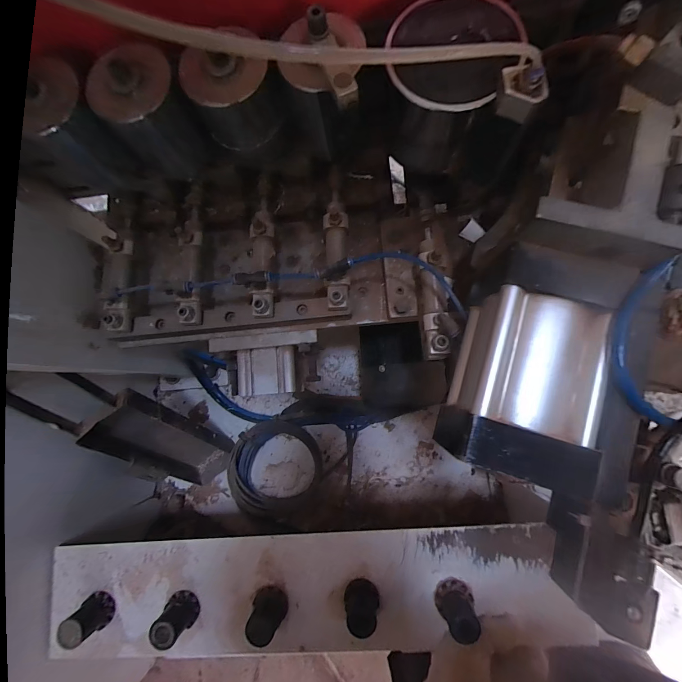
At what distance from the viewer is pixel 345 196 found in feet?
1.09

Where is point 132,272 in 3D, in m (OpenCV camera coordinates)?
(-0.219, -0.072, 0.335)

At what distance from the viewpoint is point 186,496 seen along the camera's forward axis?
1.825 ft

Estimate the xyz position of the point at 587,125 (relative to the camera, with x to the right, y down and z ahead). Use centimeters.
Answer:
(17.0, -14.9, 22.0)

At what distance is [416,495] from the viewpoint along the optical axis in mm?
541

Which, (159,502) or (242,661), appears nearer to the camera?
(159,502)

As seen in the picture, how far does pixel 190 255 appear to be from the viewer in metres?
0.32

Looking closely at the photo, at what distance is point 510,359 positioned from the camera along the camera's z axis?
19.4 cm

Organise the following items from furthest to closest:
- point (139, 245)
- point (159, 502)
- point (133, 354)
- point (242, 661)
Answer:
point (242, 661), point (159, 502), point (133, 354), point (139, 245)

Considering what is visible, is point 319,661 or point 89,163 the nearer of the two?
point 89,163

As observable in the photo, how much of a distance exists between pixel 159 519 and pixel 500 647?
1.698ft

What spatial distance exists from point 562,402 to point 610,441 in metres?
0.03

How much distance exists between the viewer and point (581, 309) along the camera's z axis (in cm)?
19.2

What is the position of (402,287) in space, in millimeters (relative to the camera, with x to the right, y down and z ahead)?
(64, -56, 329)

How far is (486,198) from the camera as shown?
0.30m

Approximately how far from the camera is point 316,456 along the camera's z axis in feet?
1.84

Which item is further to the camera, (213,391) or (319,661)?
(319,661)

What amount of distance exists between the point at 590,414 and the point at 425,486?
1.344 feet

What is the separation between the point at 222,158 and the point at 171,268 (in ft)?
0.42

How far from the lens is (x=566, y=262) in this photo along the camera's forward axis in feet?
0.63

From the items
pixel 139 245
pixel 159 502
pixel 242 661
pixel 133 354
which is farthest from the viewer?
pixel 242 661

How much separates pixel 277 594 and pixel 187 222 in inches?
15.89

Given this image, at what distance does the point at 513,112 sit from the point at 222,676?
1.53 m
